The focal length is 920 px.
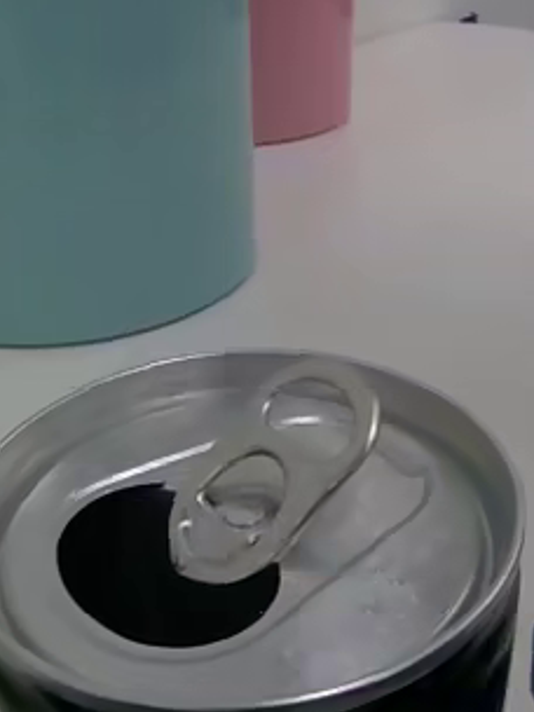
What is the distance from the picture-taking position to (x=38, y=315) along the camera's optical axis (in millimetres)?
328

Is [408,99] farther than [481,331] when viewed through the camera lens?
Yes

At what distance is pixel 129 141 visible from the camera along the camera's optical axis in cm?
30.8

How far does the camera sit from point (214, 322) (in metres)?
0.349

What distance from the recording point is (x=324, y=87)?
547 millimetres

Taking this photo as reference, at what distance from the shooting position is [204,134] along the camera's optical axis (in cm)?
32.7

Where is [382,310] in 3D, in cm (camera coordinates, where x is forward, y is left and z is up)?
(35.0, -4.4, 1.7)

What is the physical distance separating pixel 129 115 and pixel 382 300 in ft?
0.389

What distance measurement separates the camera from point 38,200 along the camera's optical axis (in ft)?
1.009

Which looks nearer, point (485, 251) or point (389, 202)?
point (485, 251)

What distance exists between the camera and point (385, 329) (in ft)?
1.104

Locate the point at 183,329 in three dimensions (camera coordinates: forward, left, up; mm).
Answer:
(344, 30, 10)

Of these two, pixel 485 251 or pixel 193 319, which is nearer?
pixel 193 319

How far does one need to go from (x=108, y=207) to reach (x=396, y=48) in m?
0.522

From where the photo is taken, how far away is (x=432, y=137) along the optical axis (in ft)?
1.804

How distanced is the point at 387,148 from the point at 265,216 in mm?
125

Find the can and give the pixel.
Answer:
(247, 694)

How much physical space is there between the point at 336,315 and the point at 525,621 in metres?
0.168
